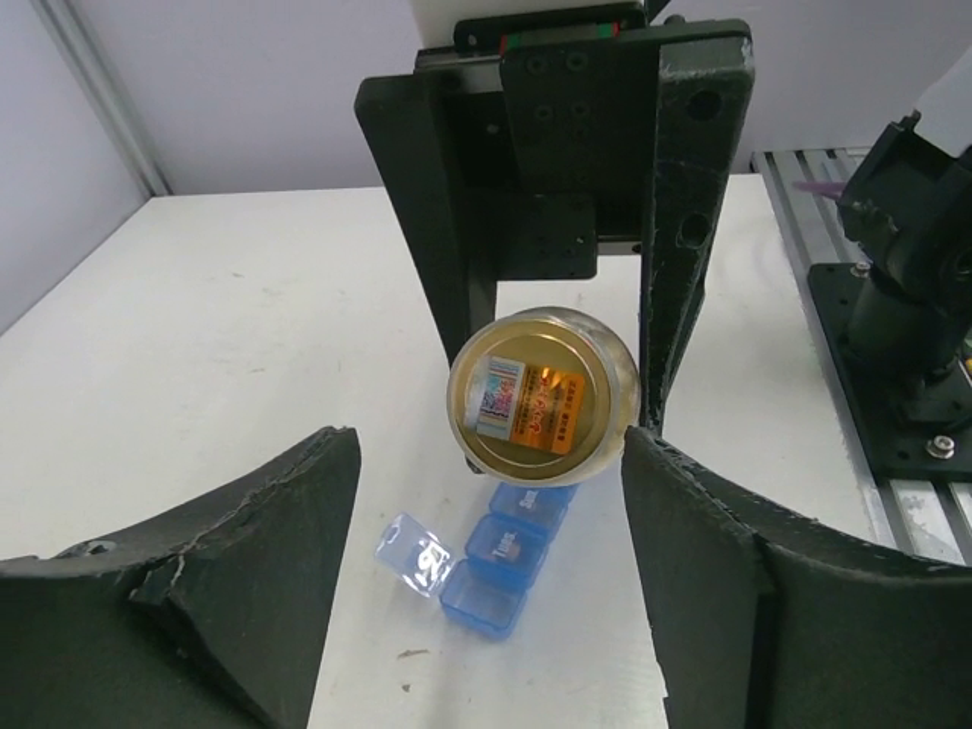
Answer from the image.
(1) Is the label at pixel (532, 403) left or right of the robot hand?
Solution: right
